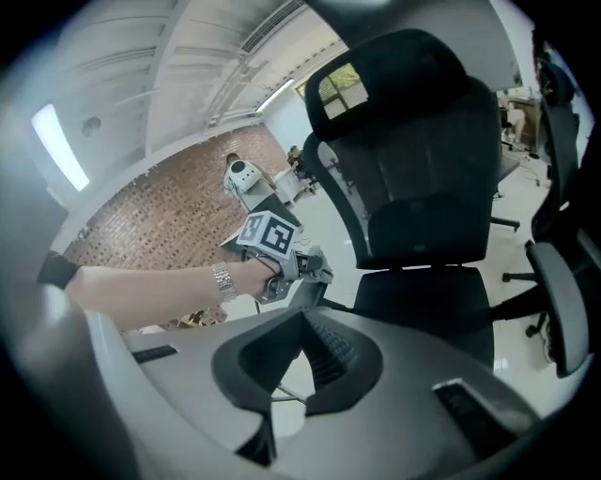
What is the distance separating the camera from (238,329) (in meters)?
0.07

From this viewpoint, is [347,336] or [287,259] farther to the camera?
[287,259]

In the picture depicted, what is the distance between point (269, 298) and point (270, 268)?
0.06 meters

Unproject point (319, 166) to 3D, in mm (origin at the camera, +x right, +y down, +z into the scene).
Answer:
(49, -200, 359)

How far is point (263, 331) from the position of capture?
6.7 centimetres

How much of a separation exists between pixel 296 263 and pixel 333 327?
20.1cm

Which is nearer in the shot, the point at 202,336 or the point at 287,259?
the point at 202,336

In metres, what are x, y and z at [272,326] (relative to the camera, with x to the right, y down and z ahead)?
(-0.016, 0.050, 0.073)

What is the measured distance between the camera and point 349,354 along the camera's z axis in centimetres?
6.0

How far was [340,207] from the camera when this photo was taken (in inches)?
16.28

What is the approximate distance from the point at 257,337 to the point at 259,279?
0.597 feet

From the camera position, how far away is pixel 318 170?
36.7cm

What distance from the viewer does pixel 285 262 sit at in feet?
0.82

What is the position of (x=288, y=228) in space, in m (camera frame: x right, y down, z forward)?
(-0.023, -0.021, 0.255)

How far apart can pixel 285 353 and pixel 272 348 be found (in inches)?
0.68

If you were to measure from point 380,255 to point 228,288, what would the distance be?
46.5 cm

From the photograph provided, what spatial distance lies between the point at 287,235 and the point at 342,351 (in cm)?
20.4

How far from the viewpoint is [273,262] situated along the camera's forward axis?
244mm

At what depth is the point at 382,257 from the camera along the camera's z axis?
455 mm

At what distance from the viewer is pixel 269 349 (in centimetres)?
6.9
